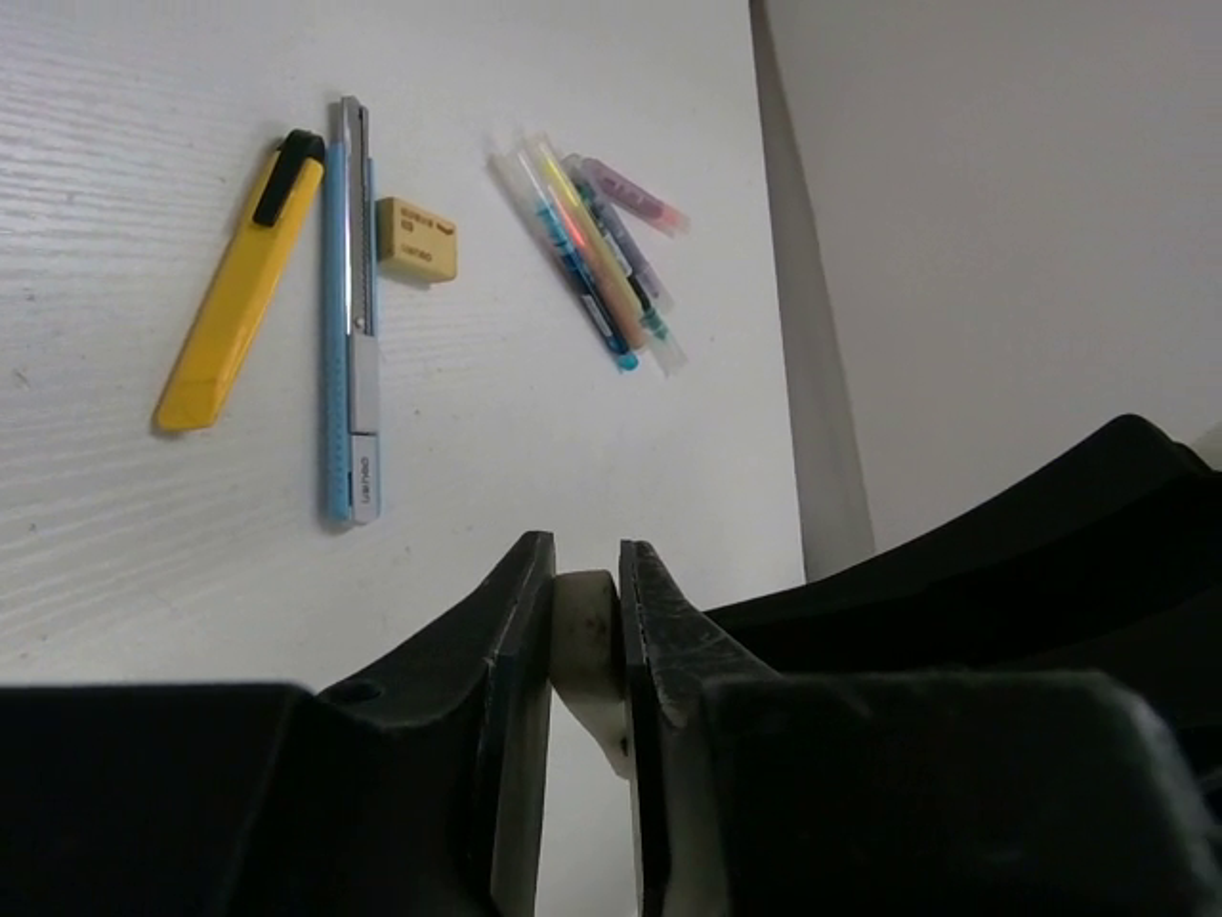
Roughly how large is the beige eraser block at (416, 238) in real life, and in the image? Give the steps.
Actual size ~ 2.4 cm
Opposite edges: (416, 207), (416, 276)
Apparent size = 276 - 207 = 69 px
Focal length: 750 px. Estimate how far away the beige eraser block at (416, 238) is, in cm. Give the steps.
Depth = focal length * actual size / apparent size = 750 * 2.4 / 69 = 26.1 cm
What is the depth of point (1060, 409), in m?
0.705
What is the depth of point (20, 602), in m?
0.167
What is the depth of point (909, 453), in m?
0.761
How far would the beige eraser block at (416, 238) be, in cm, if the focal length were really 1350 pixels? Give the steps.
Depth = focal length * actual size / apparent size = 1350 * 2.4 / 69 = 47.0 cm
